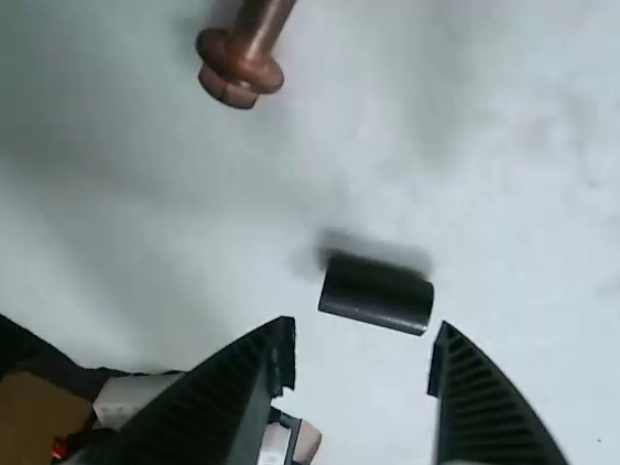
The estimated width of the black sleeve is 2.0cm.
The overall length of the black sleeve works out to 3.5cm.
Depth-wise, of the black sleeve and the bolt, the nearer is the bolt.
